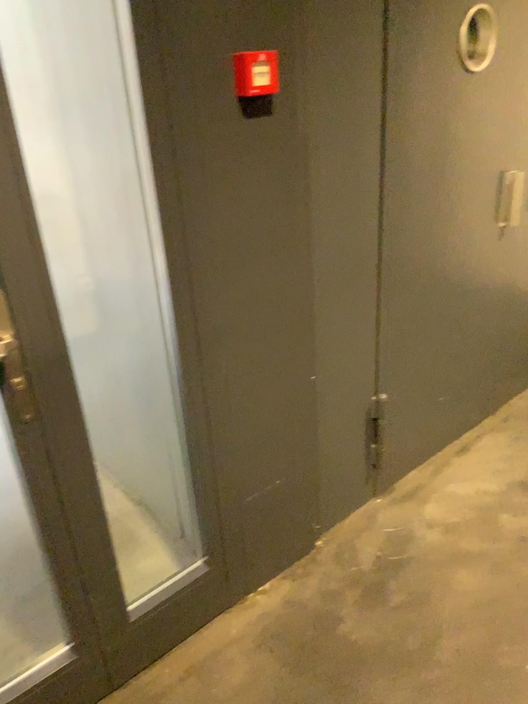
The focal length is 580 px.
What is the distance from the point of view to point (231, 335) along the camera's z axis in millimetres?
1512

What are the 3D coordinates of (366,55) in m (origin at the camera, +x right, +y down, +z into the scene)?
(0.28, -0.78, 1.58)

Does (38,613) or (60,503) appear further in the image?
(38,613)

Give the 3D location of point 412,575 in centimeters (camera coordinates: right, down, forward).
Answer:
(49, 75, 189)

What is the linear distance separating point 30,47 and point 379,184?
43.8 inches

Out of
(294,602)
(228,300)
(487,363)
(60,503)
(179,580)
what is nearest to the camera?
(60,503)

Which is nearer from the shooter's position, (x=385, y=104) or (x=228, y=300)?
(x=228, y=300)

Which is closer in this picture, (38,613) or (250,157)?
(250,157)

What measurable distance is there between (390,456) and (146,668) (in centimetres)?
115

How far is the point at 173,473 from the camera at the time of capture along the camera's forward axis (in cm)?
183

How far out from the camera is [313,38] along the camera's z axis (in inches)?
56.6

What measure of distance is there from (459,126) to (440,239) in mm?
380

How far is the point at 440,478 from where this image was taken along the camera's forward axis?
2330mm

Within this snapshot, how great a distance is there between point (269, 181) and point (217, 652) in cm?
132

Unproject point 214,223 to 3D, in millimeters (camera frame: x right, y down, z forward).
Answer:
(-114, -286, 1372)

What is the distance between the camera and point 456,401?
8.34 feet

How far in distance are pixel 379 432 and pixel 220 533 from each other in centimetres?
77

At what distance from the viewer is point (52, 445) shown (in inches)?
49.7

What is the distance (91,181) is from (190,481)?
0.89m

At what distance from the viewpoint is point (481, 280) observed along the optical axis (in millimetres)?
2379

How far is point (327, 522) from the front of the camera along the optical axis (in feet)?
6.84

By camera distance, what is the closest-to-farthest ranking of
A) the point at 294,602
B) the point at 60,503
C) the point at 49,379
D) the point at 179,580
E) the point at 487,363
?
1. the point at 49,379
2. the point at 60,503
3. the point at 179,580
4. the point at 294,602
5. the point at 487,363

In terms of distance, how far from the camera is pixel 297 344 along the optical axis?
172 centimetres
